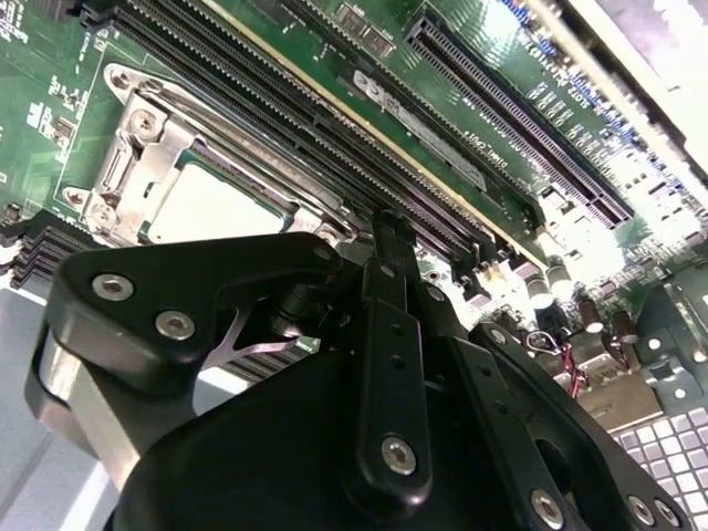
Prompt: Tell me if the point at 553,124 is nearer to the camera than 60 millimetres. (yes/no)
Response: No.

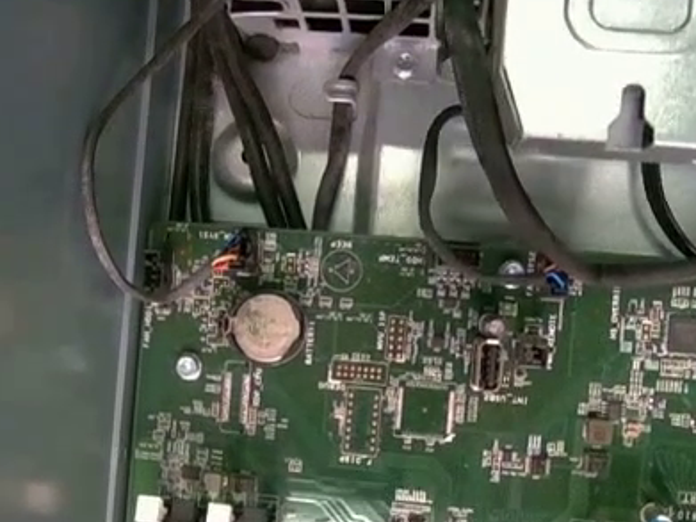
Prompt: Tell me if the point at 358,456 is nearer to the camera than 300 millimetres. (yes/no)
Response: Yes.

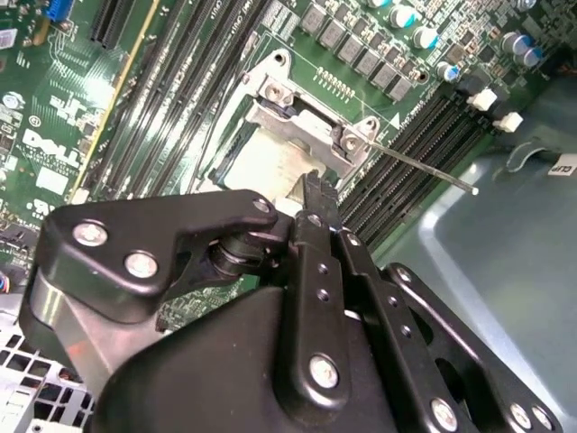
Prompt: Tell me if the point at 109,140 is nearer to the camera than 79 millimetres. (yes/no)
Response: No.

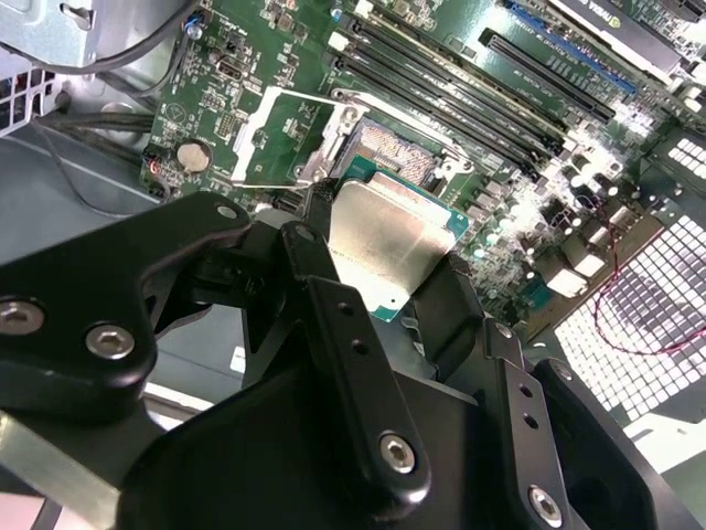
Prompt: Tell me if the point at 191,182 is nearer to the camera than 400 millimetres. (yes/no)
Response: Yes.

